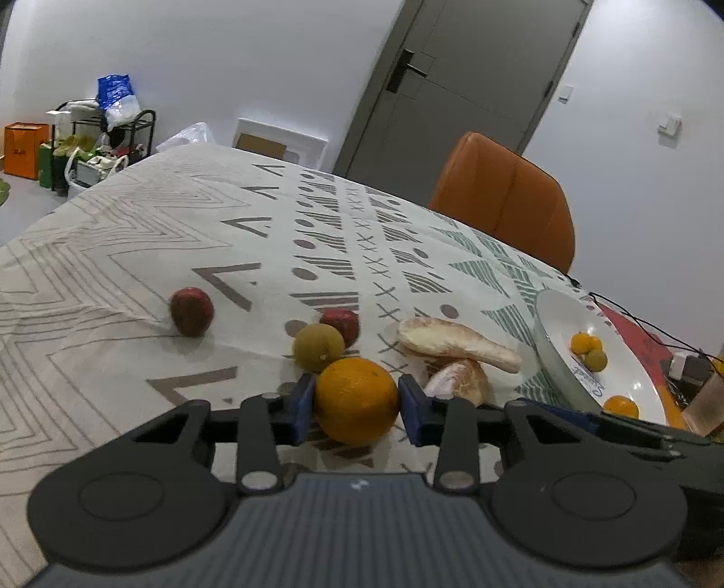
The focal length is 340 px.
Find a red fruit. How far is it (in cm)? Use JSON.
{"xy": [342, 323], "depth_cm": 19.7}
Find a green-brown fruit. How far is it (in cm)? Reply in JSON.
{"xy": [318, 347], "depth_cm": 17.2}
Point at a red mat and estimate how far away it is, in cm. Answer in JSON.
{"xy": [641, 339], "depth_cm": 54.9}
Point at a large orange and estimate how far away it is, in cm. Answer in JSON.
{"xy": [355, 399], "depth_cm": 12.6}
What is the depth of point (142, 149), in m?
1.35
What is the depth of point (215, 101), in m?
1.33
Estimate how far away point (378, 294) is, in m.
0.25
